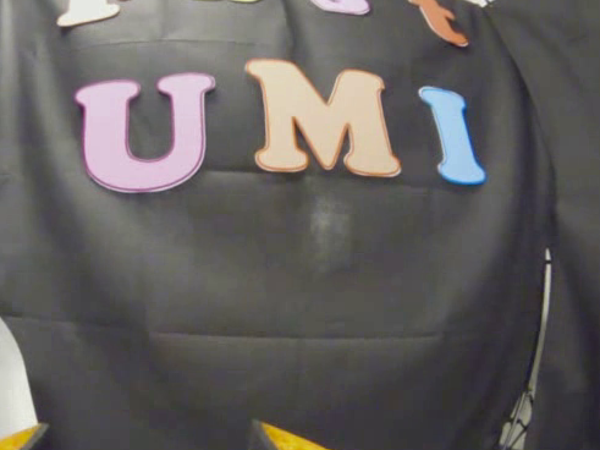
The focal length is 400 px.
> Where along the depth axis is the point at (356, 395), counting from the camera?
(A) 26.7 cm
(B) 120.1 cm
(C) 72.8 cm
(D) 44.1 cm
(C)
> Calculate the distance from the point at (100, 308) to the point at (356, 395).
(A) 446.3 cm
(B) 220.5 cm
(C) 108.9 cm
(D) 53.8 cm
(D)
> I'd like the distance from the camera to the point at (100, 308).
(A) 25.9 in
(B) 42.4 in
(A)
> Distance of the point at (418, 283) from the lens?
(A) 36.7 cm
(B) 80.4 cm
(B)
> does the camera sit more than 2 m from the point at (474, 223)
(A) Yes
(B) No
(B)
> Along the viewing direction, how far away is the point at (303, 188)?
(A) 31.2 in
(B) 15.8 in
(A)
